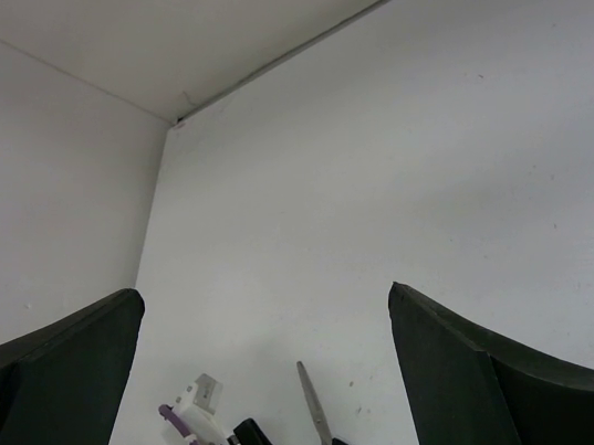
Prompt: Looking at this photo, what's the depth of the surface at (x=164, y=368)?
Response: About 67.9 centimeters

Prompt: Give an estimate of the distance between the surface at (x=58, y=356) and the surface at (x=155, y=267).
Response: About 74.3 centimeters

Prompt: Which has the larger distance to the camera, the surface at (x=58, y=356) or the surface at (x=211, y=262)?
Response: The surface at (x=211, y=262)

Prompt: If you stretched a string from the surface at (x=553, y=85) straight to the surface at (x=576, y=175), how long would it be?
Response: About 9.3 centimeters

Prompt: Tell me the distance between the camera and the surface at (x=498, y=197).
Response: About 40.2 centimeters

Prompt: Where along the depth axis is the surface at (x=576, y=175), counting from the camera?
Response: About 36.3 centimeters

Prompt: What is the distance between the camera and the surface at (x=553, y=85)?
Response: About 40.2 centimeters

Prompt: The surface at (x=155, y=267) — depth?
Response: About 80.2 centimeters

